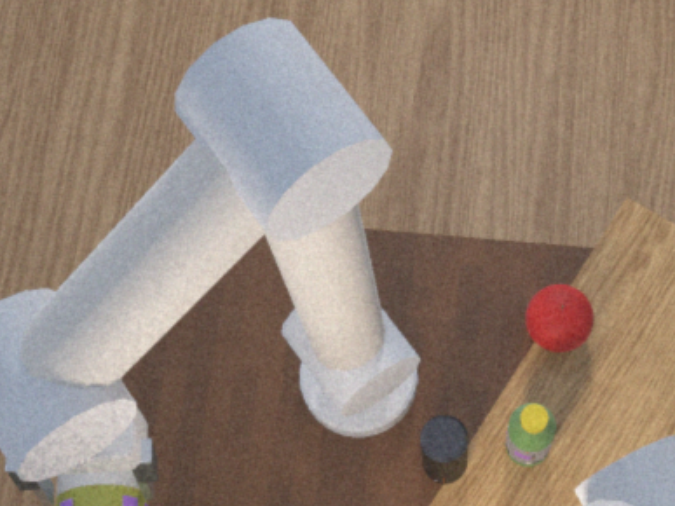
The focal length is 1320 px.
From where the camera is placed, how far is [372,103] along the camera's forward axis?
2.720 m

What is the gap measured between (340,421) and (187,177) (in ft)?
2.156

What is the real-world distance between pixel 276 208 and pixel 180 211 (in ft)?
0.288

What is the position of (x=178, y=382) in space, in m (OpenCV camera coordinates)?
(-0.190, 0.157, 1.616)

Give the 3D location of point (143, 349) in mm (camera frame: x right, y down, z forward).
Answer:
(-148, 75, 1037)

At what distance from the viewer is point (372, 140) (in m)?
0.903

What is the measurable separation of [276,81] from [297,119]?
0.032 metres

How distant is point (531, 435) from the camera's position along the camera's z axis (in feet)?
4.711

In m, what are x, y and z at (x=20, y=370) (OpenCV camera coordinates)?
(-0.242, 0.091, 1.045)

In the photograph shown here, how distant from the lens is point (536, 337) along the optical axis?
5.081 ft

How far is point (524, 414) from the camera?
56.08 inches

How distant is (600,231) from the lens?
2583mm

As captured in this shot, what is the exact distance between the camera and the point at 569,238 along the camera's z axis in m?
2.583

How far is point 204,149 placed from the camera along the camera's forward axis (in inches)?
37.06

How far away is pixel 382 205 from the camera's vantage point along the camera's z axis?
2.640m
